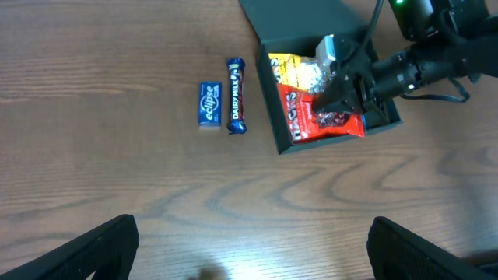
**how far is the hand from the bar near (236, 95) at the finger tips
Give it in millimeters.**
370 mm

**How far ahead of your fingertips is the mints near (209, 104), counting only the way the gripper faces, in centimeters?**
35.7 cm

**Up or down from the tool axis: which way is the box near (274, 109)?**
down

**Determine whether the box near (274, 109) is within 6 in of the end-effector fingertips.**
no

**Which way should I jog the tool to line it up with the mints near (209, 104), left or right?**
left

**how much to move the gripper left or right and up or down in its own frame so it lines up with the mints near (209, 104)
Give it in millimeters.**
72 mm to the left, 68 mm down

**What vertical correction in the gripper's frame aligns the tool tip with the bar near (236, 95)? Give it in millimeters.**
54 mm down

